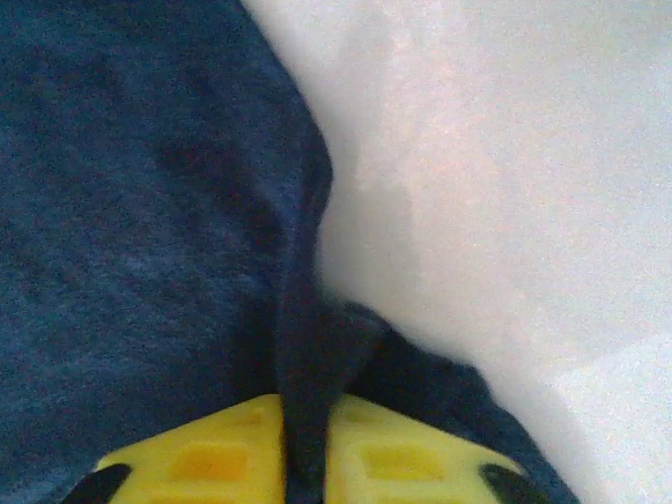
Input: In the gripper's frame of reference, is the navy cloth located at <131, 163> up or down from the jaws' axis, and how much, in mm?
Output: It's 48 mm up.
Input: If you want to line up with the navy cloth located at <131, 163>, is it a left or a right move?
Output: Pretty sure it's left.
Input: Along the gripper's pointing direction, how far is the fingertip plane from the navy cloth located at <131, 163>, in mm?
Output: Roughly 17 mm ahead of the tips.
